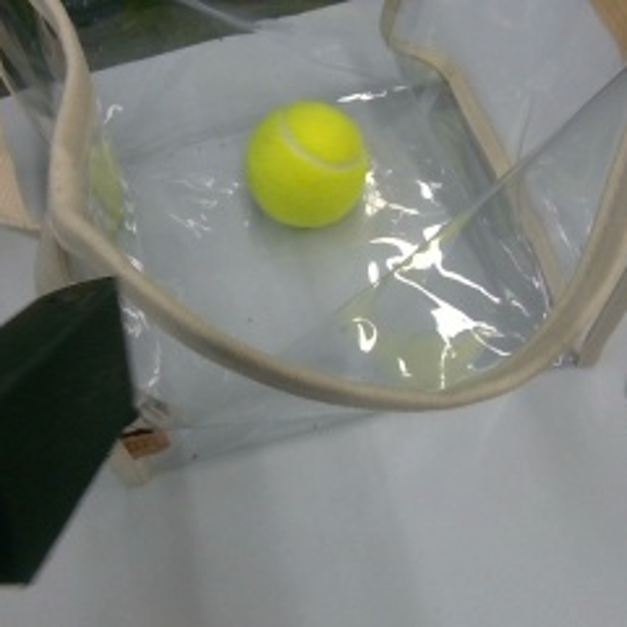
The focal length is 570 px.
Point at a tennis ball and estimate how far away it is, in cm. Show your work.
Location: (306, 150)
Endpoints: (306, 103), (306, 225)
Size in the image = 225 - 103 = 122 px
True size ≈ 6.4 cm
Distance = focal length * true size / size in the image = 570 * 6.4 / 122 = 29.9 cm
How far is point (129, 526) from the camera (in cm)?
28.5
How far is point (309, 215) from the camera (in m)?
0.31
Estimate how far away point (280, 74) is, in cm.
38.4
